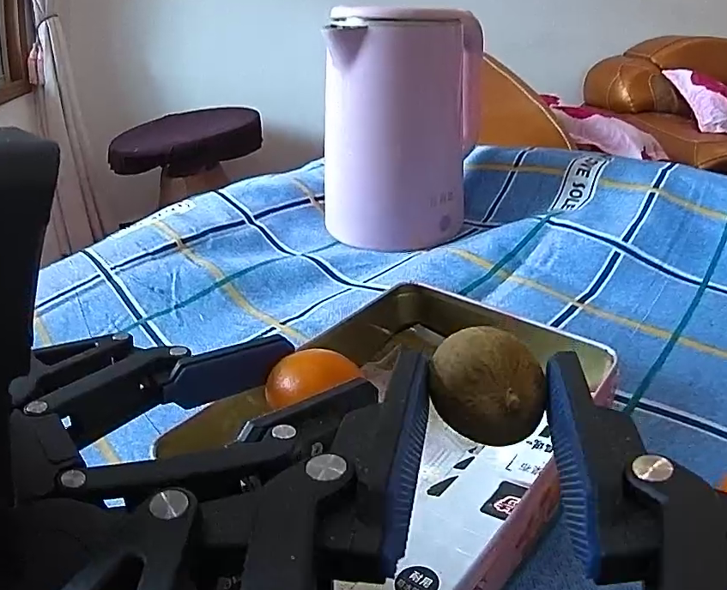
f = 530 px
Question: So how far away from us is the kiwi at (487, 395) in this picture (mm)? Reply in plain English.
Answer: Roughly 109 mm from the viewpoint.

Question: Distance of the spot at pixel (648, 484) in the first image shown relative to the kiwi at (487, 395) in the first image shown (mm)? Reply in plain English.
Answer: It comes to 45 mm.

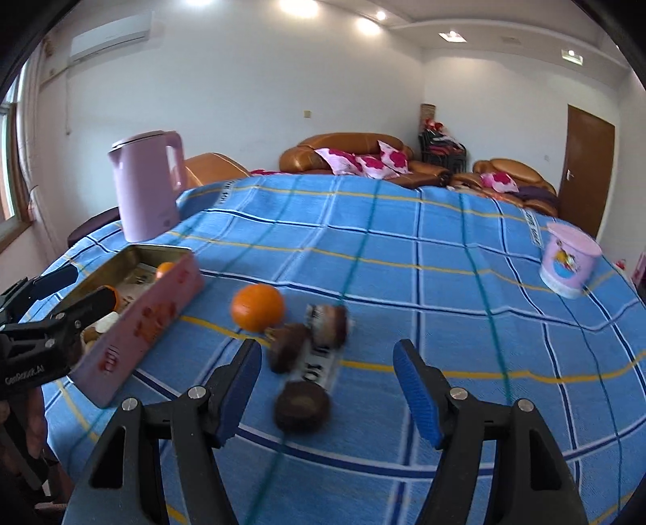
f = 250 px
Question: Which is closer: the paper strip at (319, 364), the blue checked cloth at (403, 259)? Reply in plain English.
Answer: Should be the paper strip.

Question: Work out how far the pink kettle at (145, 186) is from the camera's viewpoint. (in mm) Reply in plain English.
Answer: Around 353 mm.

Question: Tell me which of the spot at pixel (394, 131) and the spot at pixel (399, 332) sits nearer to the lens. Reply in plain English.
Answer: The spot at pixel (399, 332) is closer.

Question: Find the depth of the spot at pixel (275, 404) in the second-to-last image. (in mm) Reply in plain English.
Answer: Maybe 193 mm.

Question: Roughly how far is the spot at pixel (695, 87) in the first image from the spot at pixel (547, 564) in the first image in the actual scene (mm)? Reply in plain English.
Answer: Just about 2364 mm.

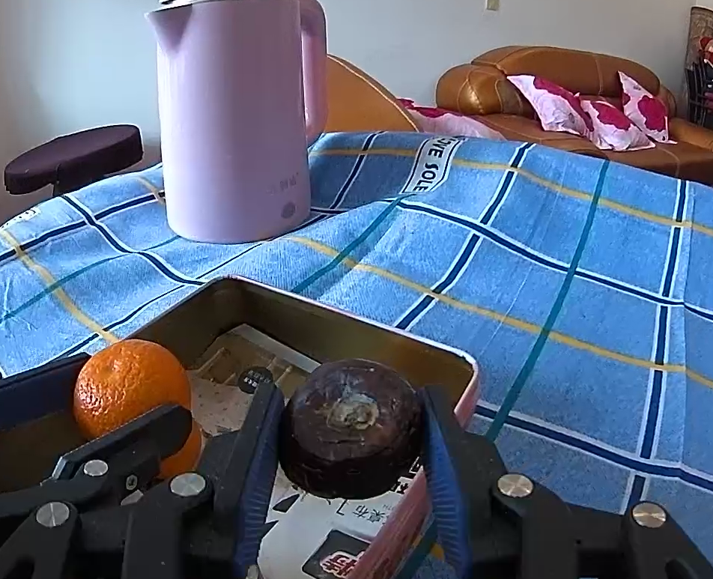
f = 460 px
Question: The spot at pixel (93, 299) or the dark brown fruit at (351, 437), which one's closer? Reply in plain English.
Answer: The dark brown fruit at (351, 437).

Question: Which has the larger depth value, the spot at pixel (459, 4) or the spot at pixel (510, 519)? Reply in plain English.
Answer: The spot at pixel (459, 4) is farther.

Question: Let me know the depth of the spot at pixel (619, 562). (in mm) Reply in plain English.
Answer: Maybe 58 mm.

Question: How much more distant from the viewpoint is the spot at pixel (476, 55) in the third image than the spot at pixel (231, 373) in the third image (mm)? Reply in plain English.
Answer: 2117 mm farther.

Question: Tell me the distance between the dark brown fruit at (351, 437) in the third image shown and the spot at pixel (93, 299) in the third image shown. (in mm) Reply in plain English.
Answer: ~276 mm

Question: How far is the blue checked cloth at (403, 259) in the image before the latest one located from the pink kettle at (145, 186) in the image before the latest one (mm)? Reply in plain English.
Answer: Around 468 mm, point to point.

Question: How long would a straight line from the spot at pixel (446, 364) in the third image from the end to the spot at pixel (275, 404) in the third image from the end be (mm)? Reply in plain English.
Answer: The distance is about 98 mm.

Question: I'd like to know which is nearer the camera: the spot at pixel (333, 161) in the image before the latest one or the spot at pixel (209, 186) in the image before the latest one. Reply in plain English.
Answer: The spot at pixel (209, 186) in the image before the latest one is closest.

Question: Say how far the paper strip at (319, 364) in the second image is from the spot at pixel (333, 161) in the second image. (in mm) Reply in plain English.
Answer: They're about 2307 mm apart.

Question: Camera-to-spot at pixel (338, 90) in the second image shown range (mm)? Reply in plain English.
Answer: The spot at pixel (338, 90) in the second image shown sits about 2393 mm away.

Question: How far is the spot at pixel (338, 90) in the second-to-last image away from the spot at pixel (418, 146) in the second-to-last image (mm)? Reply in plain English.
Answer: They're about 1921 mm apart.

